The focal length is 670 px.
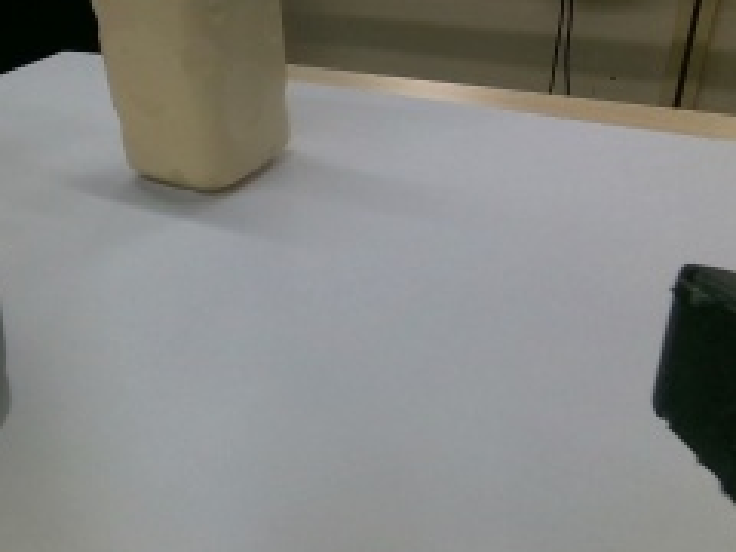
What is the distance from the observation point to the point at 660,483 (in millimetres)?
201

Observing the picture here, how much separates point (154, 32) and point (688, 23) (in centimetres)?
128.7

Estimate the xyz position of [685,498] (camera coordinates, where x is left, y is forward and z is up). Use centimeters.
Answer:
(-8.4, 19.7, -6.0)

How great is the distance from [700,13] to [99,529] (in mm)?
1440

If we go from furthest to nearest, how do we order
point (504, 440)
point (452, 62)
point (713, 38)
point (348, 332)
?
point (452, 62), point (713, 38), point (348, 332), point (504, 440)

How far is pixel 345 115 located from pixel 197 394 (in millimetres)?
272

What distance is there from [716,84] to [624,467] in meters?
1.374

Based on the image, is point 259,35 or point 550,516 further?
point 259,35

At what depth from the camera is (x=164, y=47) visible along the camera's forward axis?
0.313m

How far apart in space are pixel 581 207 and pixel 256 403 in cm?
19.3

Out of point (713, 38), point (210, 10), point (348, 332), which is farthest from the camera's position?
point (713, 38)

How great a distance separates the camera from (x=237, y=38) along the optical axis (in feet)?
1.068

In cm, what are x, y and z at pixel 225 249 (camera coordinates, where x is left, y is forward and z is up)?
(6.9, 31.2, 1.2)

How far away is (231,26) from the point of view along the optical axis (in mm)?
320

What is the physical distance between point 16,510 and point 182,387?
66 millimetres

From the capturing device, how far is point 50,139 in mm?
443

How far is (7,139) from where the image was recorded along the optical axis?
44.7 centimetres

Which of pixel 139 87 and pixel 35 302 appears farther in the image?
pixel 139 87

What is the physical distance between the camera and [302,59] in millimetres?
1761

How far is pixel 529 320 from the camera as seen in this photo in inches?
10.35

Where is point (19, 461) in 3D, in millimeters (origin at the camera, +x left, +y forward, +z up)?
(113, 205, -61)

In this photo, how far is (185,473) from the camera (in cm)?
20.1
